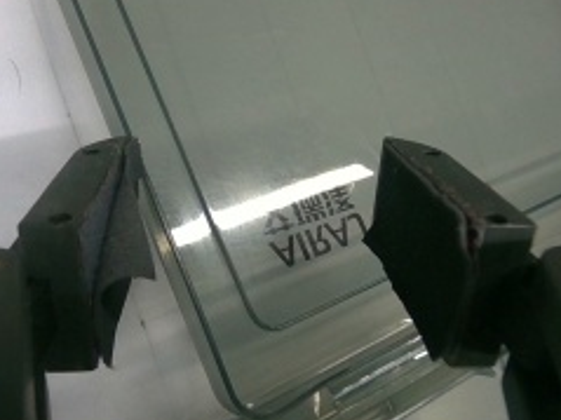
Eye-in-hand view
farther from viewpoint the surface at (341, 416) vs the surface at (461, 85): surface at (461, 85)
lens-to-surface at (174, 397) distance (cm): 11.6
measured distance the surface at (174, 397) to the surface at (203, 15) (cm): 9.8
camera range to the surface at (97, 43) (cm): 12.1
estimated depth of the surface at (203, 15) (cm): 13.7
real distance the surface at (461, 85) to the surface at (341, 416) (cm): 12.4
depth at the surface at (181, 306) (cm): 12.0
